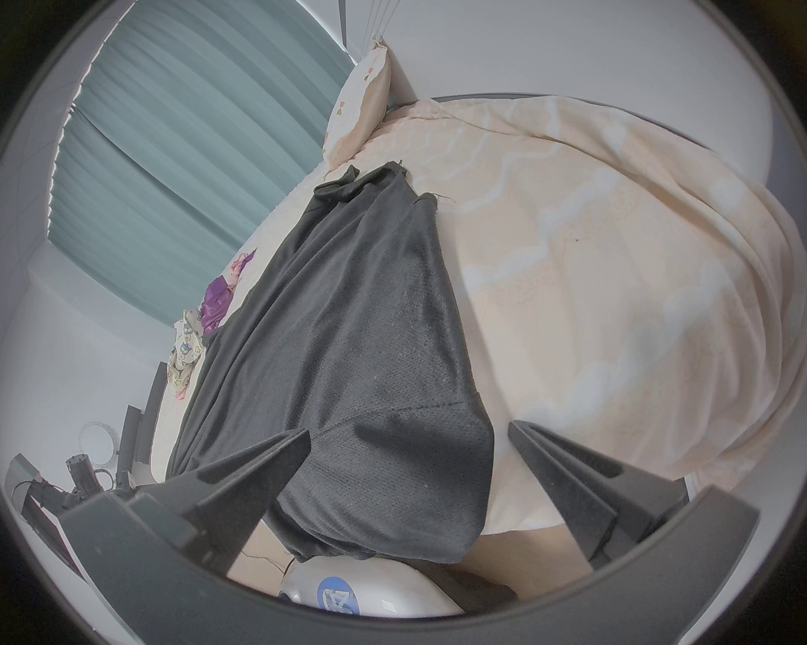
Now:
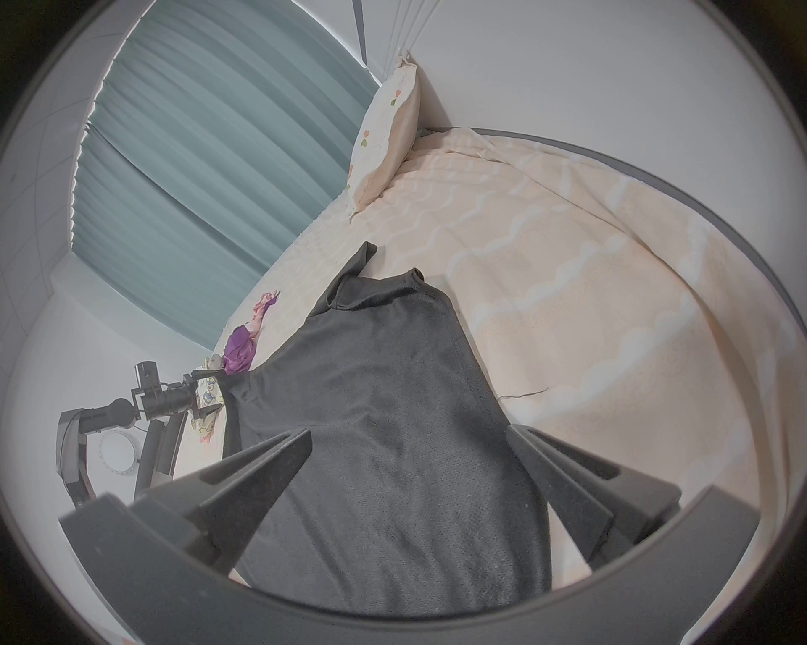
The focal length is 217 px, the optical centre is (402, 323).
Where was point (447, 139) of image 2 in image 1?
[412, 109]
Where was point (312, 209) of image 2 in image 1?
[287, 186]
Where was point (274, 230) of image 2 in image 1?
[251, 208]
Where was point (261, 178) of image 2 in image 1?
[240, 155]
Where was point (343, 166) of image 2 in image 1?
[319, 142]
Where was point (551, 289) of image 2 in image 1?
[462, 165]
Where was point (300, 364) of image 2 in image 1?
[275, 274]
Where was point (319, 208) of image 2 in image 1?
[295, 183]
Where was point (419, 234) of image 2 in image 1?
hidden
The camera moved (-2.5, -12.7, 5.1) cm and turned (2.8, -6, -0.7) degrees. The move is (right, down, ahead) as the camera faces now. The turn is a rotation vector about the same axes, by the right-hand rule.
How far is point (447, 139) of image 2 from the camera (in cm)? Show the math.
Same point in image 1: (412, 109)
Lens distortion: too large to triangulate
Depth by eye ≈ 43.8 cm
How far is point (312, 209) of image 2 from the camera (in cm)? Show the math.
Same point in image 1: (287, 186)
Lens distortion: too large to triangulate
Depth by eye ≈ 139.9 cm
